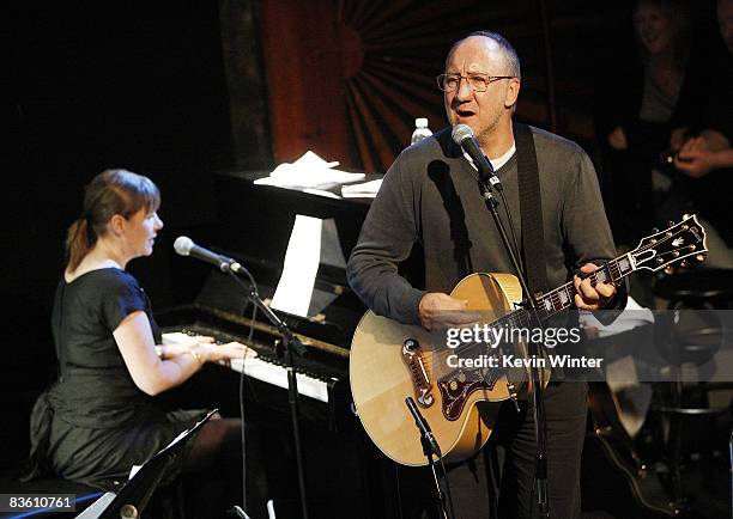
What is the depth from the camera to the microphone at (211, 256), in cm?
885.2
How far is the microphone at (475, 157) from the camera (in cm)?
624.2
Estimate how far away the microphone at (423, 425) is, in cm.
716.6
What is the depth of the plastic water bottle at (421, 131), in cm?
884.4
